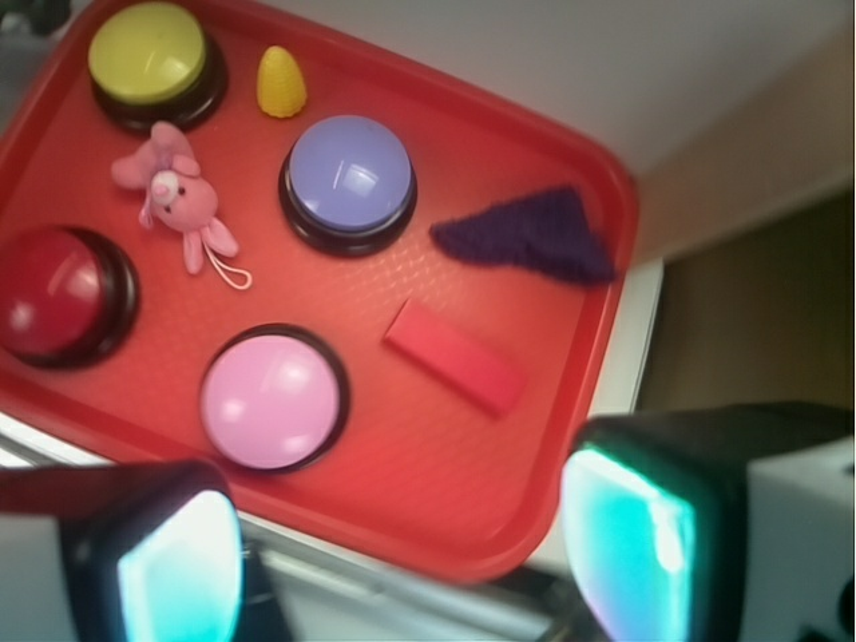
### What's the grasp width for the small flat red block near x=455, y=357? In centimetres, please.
About 3.3 cm

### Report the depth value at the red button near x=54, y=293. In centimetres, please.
About 22.4 cm

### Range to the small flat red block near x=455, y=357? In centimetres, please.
About 28.2 cm

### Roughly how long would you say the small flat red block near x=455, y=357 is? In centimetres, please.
About 9.4 cm

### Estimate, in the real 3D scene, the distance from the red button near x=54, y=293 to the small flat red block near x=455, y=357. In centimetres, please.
About 23.1 cm

